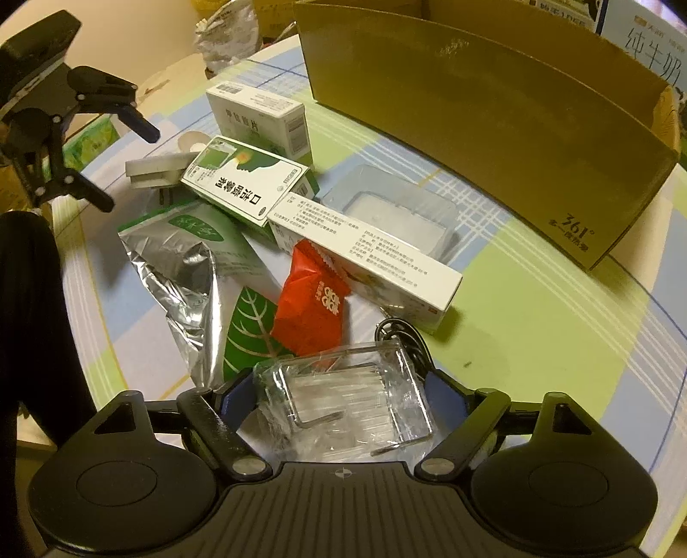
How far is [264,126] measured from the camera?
0.737 ft

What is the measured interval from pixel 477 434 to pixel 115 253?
32.8 centimetres

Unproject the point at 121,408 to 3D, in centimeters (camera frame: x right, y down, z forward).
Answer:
(-6.0, 3.0, 6.8)

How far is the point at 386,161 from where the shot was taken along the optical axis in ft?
0.884

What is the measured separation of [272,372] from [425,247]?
0.468ft

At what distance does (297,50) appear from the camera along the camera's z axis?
1.336ft

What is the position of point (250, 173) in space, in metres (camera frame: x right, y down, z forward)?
(-0.071, -0.095, 0.227)

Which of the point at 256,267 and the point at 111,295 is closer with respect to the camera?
the point at 256,267

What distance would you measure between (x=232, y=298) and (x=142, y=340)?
0.109 meters

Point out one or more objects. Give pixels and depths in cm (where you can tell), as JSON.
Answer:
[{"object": "red sachet", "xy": [314, 308], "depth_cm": 17.4}, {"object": "clear tray", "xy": [399, 214]}, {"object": "long white box", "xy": [364, 258], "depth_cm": 18.1}, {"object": "open cardboard box", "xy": [493, 128], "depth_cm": 18.5}, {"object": "clear plastic packet", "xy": [343, 390]}]

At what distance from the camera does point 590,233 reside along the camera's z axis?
176 millimetres

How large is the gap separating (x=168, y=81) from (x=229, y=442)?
64.26 inches

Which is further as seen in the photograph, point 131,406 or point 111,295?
point 111,295

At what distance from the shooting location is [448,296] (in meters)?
0.166

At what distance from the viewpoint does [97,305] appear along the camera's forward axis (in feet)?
0.763

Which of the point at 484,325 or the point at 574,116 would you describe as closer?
the point at 574,116

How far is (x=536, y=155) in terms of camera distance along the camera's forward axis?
172mm

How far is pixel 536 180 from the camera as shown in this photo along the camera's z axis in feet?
0.614
